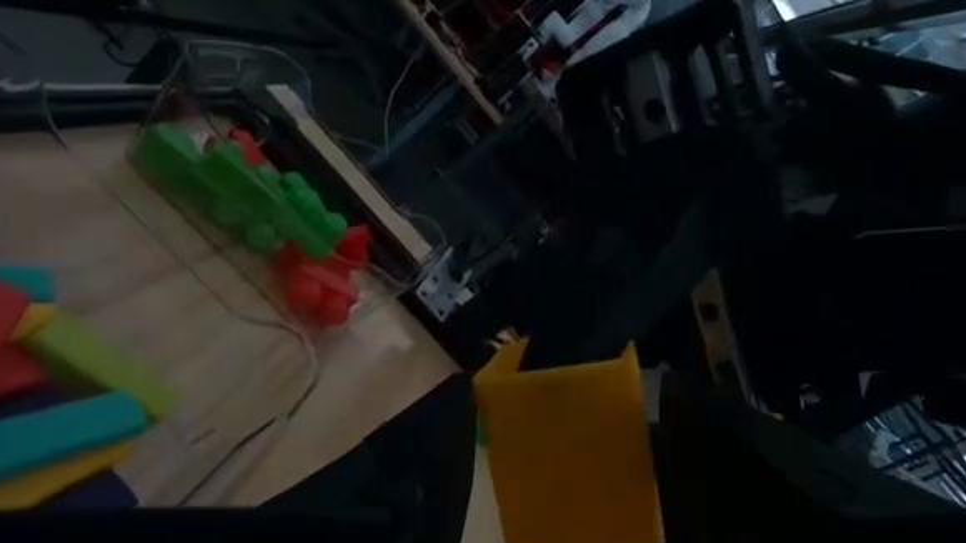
Suppose the red block seen at 14,372 gets carried past the yellow block seen at 570,455 to its far side. Would it go left or right across the image?
right
If a vertical line is drawn on the image halfway between the yellow block seen at 570,455 and the red block seen at 14,372, is the red block seen at 14,372 to its right or left?
left
Moving at the same steady speed straight from the camera, which could the gripper reach first, the red block seen at 14,372 or the yellow block seen at 570,455?
the yellow block
